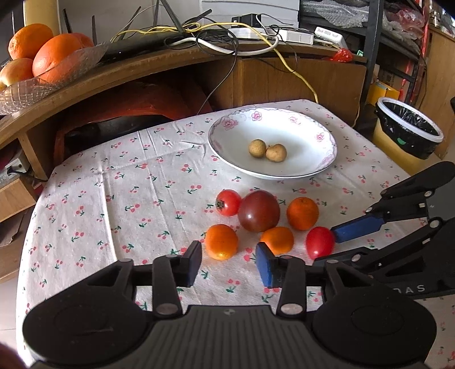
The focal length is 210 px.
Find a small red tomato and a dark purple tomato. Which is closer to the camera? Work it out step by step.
Small red tomato: at (228, 201), depth ≈ 21.4 cm
Dark purple tomato: at (259, 211), depth ≈ 19.2 cm
Comparison: 19.2 < 21.4
Closer to the camera: dark purple tomato
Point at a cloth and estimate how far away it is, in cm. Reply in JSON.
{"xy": [113, 199], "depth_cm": 24.2}
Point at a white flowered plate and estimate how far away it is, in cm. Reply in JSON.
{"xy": [310, 127], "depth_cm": 31.3}
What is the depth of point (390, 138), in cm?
47.4
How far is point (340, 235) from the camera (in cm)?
17.8
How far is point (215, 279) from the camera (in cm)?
17.7
